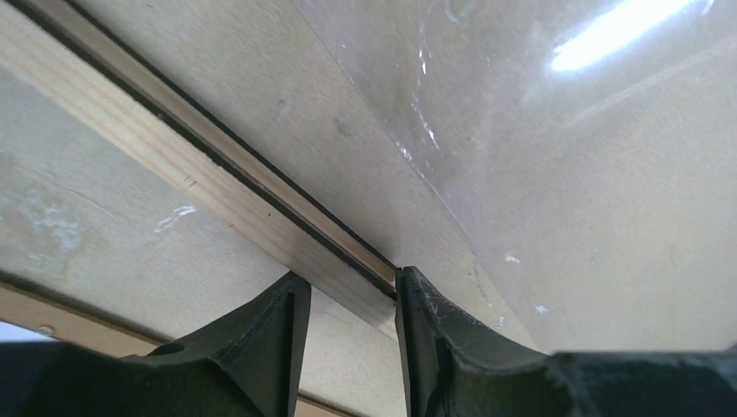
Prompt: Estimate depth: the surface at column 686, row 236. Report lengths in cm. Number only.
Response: 18.6

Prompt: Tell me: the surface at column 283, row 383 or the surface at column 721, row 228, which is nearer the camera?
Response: surface at column 283, row 383

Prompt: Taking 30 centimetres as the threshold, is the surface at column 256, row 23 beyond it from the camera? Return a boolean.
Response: False

